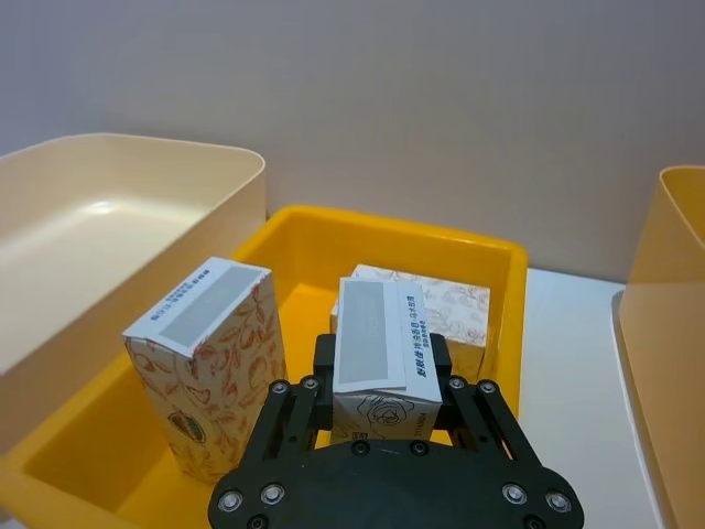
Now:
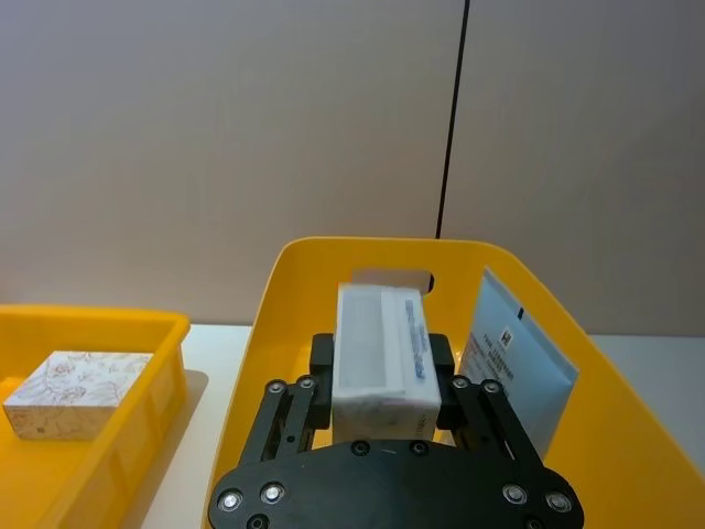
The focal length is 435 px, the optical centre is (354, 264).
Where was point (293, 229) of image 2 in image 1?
[639, 154]
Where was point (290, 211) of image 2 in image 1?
[645, 128]
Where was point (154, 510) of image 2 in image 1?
hidden
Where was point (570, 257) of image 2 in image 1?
out of view
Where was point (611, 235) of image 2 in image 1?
out of view
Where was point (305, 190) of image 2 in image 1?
[681, 99]
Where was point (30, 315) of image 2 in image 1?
[341, 222]
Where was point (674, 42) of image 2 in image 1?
out of view
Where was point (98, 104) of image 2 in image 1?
out of view
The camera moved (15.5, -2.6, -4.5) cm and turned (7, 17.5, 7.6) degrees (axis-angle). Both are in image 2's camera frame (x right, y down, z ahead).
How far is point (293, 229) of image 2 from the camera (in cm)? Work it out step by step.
Same point in image 1: (639, 154)
Lens distortion: small
Without the rotation = (639, 154) rotated by (-7, -17.5, -7.6) degrees = (462, 196)
Parallax in x = 462 - 293 = 169 px
Pixels from centre = 462 - 354 = 108 px
Depth = (focal length * move right - pixels from centre * move ahead) / parallax = (435 * 15.5 - 108 * (-4.5)) / 169 = (6742.5 - (-486)) / 169 = 7228.5 / 169 = 42.8 cm
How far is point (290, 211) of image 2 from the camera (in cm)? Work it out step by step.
Same point in image 1: (645, 128)
Lens distortion: small
Without the rotation = (645, 128) rotated by (-7, -17.5, -7.6) degrees = (462, 175)
Parallax in x = 462 - 290 = 172 px
Pixels from centre = 462 - 354 = 108 px
Depth = (focal length * move right - pixels from centre * move ahead) / parallax = (435 * 15.5 - 108 * (-4.5)) / 172 = (6742.5 - (-486)) / 172 = 7228.5 / 172 = 42.0 cm
